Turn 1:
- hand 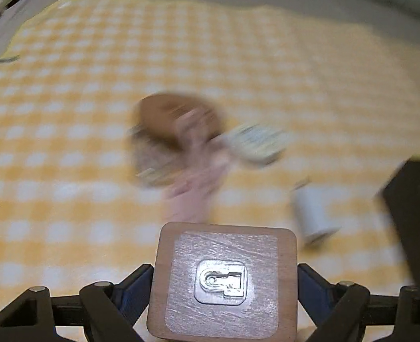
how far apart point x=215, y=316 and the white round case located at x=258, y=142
22.9 centimeters
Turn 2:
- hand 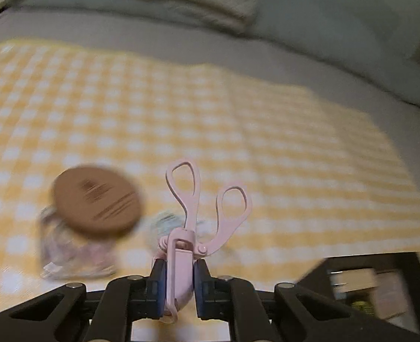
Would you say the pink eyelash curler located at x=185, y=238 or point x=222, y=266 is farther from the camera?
point x=222, y=266
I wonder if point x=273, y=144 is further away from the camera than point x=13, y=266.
yes
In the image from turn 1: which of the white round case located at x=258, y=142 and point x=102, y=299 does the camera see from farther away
the white round case located at x=258, y=142
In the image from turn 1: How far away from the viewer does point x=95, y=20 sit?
45.3 centimeters
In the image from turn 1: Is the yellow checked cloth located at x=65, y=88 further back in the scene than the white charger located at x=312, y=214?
yes
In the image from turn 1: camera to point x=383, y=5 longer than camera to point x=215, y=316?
yes
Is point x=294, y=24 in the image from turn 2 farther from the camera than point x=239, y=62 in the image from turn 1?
yes
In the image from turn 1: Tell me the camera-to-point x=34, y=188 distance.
24.6 centimeters
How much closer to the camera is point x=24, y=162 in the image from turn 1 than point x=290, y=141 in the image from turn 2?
21.7 centimeters
